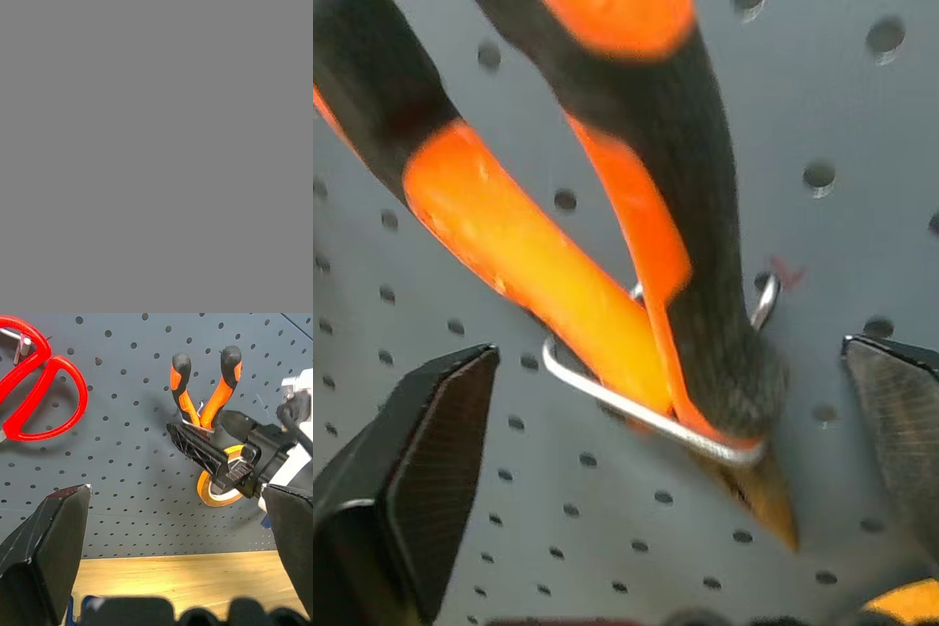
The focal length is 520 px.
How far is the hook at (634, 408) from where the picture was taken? 8.5 centimetres
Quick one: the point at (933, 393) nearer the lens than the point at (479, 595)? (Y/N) Y
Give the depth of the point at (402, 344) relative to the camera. 15.5 centimetres
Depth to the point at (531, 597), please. 19.3 centimetres
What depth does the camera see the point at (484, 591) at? 20.2 centimetres
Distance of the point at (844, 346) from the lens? 11.1 centimetres
